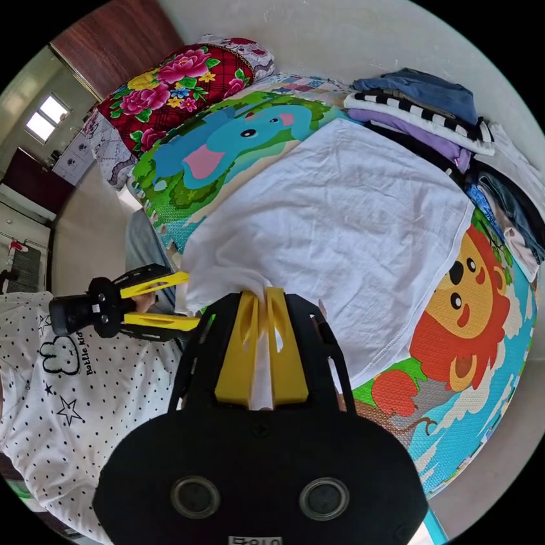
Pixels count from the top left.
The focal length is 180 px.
Prompt: distance camera pixel [415, 298]
A rough figure will do.
Response: 249 millimetres

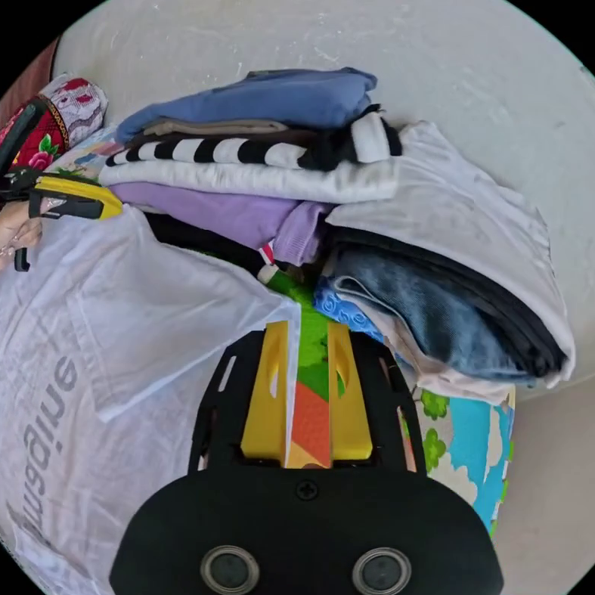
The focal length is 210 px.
Prompt: distance camera pixel [187, 217]
A rough figure will do.
Response: 229 millimetres

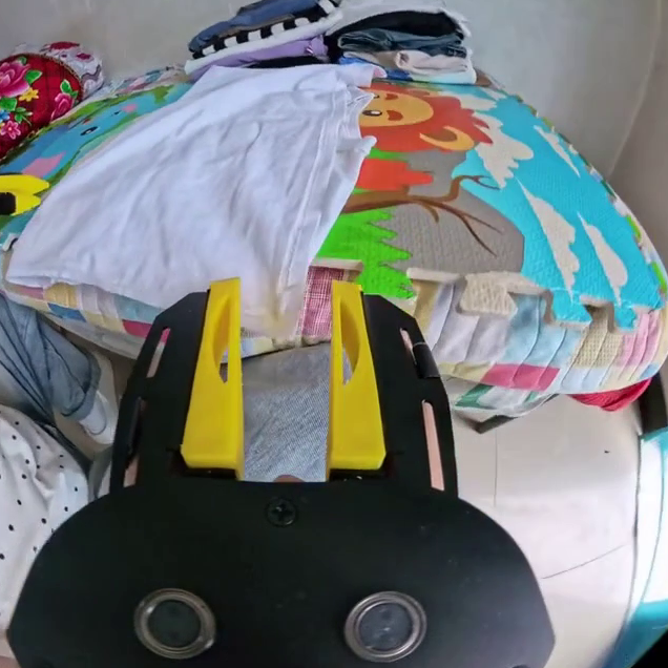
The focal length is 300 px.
Prompt: distance camera pixel [255, 183]
A rough figure will do.
Response: 274 millimetres

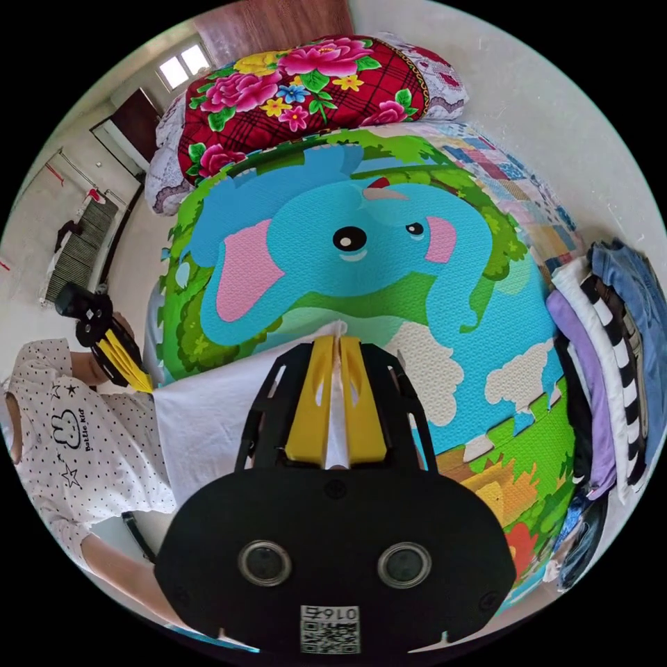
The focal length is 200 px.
Prompt: distance camera pixel [497, 335]
A rough figure will do.
Response: 206 millimetres

